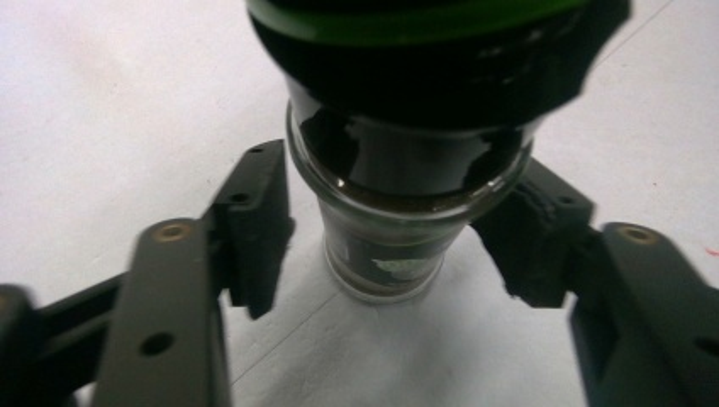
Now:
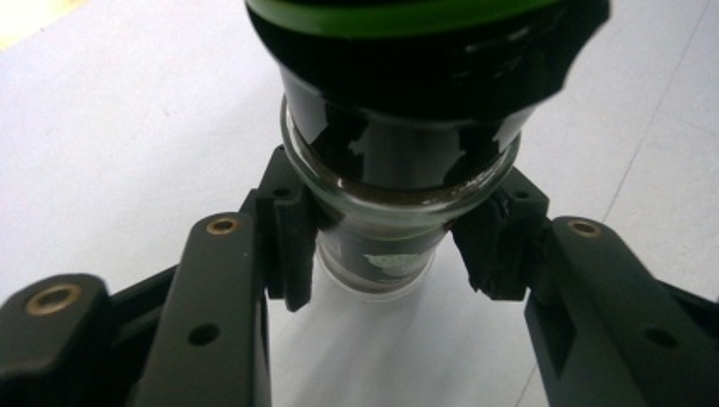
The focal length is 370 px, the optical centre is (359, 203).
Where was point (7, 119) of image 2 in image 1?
out of view
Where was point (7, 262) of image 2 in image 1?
out of view
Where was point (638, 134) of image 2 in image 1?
out of view
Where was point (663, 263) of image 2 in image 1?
out of view
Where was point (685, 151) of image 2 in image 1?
out of view
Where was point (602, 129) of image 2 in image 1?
out of view
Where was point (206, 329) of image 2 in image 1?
on the gripper
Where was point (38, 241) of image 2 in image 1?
out of view
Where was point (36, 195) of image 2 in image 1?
out of view
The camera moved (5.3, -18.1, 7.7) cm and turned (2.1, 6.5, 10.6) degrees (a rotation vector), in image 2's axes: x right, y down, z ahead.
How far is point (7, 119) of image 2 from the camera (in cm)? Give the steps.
Same point in image 1: out of view, so can't triangulate
Depth ≈ 17.3 cm
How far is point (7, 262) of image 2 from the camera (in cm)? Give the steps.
Same point in image 1: out of view, so can't triangulate
Depth ≈ 14.4 cm
